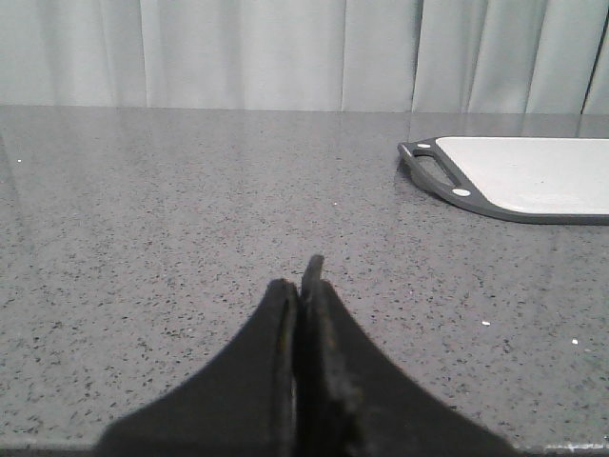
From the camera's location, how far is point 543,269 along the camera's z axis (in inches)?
12.19

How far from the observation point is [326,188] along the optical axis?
442mm

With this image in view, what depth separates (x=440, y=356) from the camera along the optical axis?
23.2 cm

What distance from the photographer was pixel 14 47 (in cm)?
73.0

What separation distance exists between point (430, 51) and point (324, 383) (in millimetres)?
727

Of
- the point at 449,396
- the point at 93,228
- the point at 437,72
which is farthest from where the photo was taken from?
the point at 437,72

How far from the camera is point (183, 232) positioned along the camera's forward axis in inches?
13.84

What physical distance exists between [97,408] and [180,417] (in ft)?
0.546

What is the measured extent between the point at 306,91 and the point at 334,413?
723 mm

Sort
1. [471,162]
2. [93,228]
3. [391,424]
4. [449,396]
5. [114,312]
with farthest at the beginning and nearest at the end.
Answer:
[471,162] → [93,228] → [114,312] → [449,396] → [391,424]

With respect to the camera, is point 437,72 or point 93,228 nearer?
point 93,228

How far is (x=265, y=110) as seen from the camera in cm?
76.7

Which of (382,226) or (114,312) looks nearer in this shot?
(114,312)

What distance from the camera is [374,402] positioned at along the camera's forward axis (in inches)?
2.64

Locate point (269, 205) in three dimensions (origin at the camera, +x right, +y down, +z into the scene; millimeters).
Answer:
(-31, -2, 404)

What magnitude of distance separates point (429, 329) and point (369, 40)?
0.573 meters

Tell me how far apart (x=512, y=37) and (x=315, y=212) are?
1.765ft

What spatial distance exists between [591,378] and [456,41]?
0.616 metres

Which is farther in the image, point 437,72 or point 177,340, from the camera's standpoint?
point 437,72

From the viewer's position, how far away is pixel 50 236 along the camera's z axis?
34.4cm

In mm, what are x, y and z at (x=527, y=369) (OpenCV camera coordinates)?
(106, 77, 224)

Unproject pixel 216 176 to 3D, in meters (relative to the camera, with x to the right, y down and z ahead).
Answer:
(-0.089, -0.031, 0.468)

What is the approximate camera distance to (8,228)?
356mm
